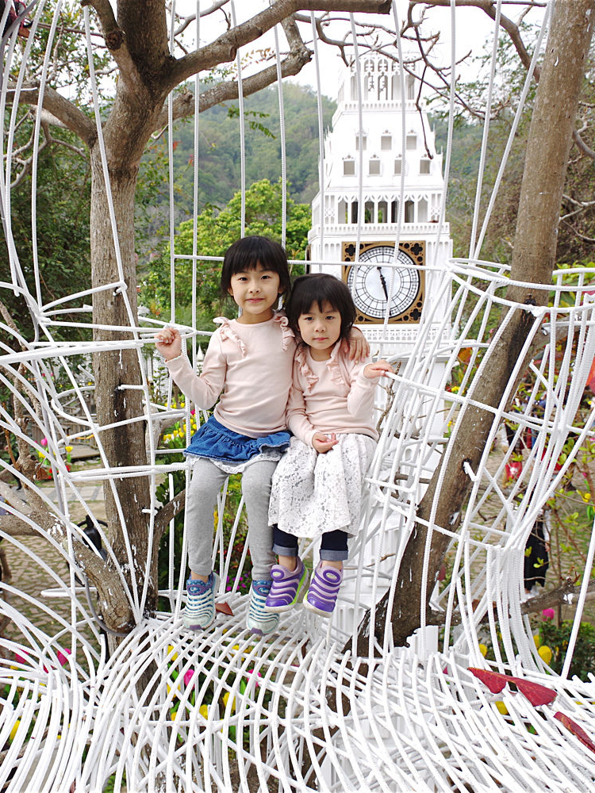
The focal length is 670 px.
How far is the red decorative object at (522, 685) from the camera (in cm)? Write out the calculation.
Edges: (468, 670), (556, 697)
Actual span ≈ 16.9 cm
Span in pixels = √((556 − 468)² + (697 − 670)²) = 92 px
Depth = focal length × actual span / span in pixels = 670 × 16.9 / 92 = 123.1 cm
